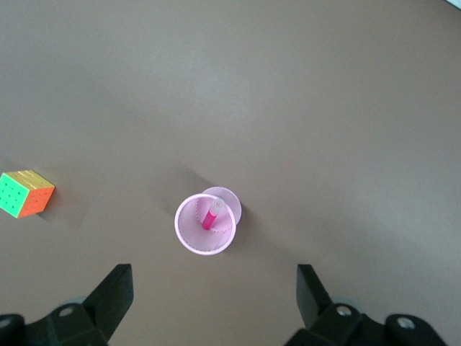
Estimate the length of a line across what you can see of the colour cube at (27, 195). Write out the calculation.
Physical span ≈ 8.6 cm
Opposite edges: (27, 170), (27, 215)
Apparent span = 215 − 170 = 45 px
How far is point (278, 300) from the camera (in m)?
0.49
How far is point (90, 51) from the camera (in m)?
0.49
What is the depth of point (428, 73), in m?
0.42
